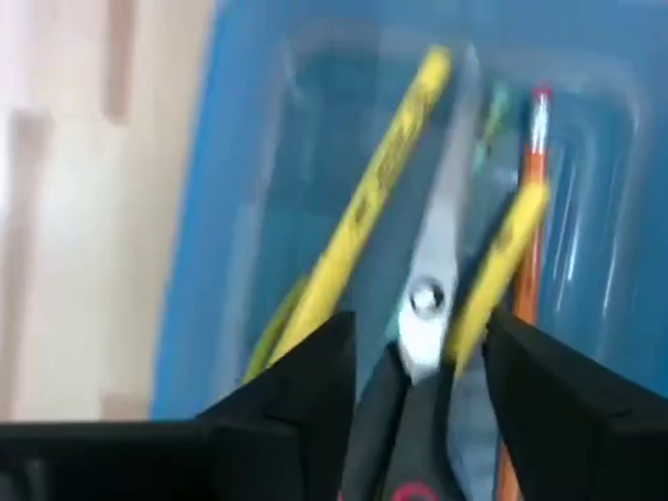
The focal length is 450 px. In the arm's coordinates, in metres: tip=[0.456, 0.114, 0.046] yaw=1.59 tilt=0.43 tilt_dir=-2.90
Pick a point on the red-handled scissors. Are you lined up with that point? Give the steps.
Red-handled scissors: pixel (425, 299)
Going straight down, the gripper lands at: (421, 325)
Offset right in the image ~ 0.001 m
Offset up in the image ~ 0.006 m
Image right, in the arm's axes = (cos(yaw), sin(yaw)) = (cos(1.59), sin(1.59)) = (-0.019, 1.000)
Image up, in the arm's axes = (-sin(yaw), cos(yaw)) = (-1.000, -0.019)
Move = offset right * image right + offset up * image up = 0.001 * (-0.019, 1.000) + 0.006 * (-1.000, -0.019) = (-0.006, 0.001) m
Target = tip + move = (0.456, 0.114) + (-0.006, 0.001) = (0.450, 0.115) m
Distance to move = sqrt((-0.006)**2 + 0.001**2) = 0.006 m
Lined up (within 0.02 m)? 0.006 < 0.02, so yes
